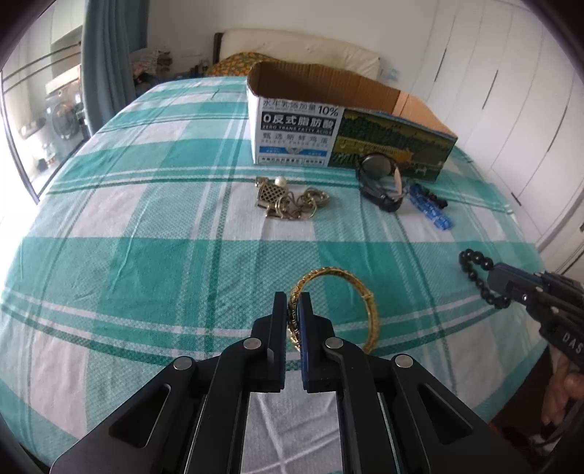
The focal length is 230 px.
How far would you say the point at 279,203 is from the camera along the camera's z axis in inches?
7.43

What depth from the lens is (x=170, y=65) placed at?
5.108ft

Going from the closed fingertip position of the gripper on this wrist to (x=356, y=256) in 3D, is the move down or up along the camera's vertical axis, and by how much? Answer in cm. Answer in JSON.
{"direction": "up", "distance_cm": 2.2}

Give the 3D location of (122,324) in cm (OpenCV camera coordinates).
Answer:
(-11.3, 5.6, 11.4)

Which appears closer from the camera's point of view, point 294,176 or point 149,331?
point 149,331

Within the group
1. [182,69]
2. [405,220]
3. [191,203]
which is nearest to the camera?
[191,203]

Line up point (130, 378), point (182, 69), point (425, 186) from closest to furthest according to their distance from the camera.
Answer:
point (130, 378)
point (425, 186)
point (182, 69)

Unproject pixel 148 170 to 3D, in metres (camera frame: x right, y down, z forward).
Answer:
(-0.164, -0.083, 0.215)

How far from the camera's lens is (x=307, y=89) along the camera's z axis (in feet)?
1.093

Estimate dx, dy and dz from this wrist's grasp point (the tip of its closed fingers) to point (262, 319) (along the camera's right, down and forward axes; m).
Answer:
(-0.012, -0.001, -0.036)

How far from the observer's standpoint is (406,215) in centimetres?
22.6

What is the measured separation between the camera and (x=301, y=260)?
17.0 centimetres

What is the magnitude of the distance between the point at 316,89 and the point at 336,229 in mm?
296

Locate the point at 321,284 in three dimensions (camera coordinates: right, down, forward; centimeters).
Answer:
(2.3, 3.1, 15.9)

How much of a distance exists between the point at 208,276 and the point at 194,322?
3.5 cm

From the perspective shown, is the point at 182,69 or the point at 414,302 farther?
the point at 182,69

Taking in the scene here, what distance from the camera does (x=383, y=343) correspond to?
13.5cm

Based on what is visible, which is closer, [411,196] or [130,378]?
[130,378]

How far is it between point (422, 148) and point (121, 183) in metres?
0.367

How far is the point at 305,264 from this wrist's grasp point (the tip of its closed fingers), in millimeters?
44

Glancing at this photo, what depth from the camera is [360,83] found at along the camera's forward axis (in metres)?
0.326

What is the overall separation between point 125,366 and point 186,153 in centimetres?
23.8

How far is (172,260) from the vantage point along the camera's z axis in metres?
0.152

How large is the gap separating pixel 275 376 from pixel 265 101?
213 millimetres

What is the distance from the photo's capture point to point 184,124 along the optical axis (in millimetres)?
295

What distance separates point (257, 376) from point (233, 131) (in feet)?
1.014

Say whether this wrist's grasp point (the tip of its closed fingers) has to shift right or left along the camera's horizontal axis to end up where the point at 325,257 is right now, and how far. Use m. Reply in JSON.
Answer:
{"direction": "right", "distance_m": 0.028}
